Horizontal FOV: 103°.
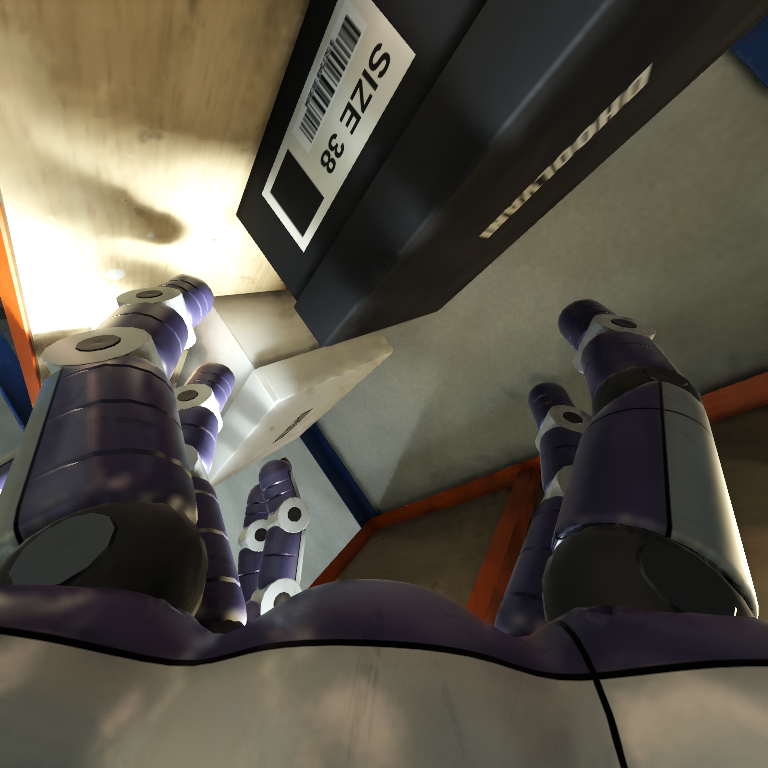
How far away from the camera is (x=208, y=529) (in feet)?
0.38

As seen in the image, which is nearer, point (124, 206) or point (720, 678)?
point (720, 678)

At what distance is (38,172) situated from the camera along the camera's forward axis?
0.461 feet

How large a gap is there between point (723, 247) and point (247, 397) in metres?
0.51

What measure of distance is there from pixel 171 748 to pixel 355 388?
65.5 centimetres

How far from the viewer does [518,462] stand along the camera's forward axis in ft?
1.71

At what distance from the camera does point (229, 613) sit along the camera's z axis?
95 millimetres

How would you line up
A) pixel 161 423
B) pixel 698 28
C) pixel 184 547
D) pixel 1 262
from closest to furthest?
1. pixel 184 547
2. pixel 161 423
3. pixel 698 28
4. pixel 1 262

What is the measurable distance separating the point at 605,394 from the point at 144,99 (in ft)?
0.78

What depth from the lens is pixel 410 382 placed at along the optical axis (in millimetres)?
594

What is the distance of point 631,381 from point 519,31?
0.13 metres

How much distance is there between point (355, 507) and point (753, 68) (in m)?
0.89

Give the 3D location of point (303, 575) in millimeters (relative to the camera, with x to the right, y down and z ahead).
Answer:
(-302, 719, 1144)

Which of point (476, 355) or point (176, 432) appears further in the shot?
point (476, 355)

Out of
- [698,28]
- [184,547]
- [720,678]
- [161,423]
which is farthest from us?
[698,28]

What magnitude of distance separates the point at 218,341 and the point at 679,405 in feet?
1.06

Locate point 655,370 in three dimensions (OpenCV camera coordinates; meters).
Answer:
(0.093, -0.005, 0.105)

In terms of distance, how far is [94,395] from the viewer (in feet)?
0.25

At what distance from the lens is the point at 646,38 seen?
0.13 metres

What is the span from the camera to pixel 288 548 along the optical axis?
21.5cm

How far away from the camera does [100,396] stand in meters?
0.08

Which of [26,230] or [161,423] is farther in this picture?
[26,230]

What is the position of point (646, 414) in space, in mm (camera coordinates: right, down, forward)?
(72, 8, 83)
